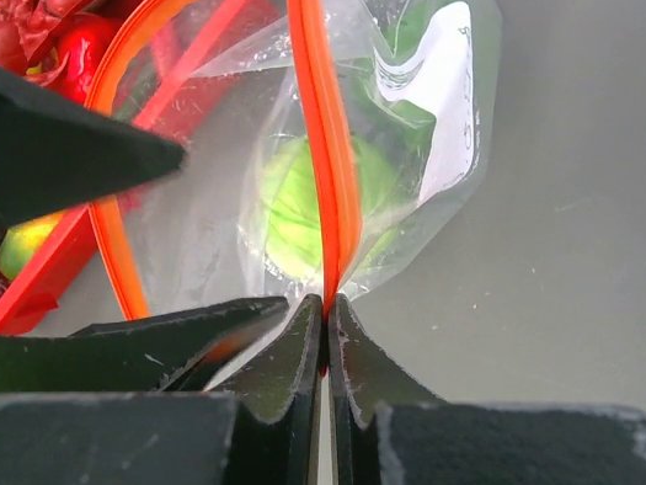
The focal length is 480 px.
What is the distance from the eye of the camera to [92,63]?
1.195ft

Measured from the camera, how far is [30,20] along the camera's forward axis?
1.160 feet

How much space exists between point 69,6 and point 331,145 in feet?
1.084

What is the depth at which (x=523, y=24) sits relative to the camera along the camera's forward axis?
0.316m

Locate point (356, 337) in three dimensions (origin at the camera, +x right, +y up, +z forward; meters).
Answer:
(0.008, -0.022, 0.110)

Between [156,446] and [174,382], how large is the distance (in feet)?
0.237

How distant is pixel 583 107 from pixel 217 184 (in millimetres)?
276

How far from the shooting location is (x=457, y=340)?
347 mm

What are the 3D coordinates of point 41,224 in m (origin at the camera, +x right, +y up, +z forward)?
(-0.238, 0.015, 0.411)

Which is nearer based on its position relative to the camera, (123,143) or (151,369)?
(151,369)

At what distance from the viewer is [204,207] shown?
40.0 centimetres

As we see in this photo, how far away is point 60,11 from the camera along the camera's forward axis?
34.5 centimetres

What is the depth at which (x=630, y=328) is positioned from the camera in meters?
0.305

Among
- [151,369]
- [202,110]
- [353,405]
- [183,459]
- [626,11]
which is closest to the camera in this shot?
[183,459]

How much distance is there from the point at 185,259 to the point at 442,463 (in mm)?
392

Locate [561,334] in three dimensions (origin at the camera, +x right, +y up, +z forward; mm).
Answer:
(162, -62, 320)

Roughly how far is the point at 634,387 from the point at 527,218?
0.129 metres

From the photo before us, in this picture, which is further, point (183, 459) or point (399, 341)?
point (399, 341)

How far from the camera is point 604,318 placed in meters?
0.310

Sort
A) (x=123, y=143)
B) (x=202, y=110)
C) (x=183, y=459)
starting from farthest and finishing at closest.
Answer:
(x=202, y=110)
(x=123, y=143)
(x=183, y=459)

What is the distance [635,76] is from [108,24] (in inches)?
14.88

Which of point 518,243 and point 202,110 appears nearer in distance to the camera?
point 518,243

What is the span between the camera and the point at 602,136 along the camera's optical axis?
304 mm
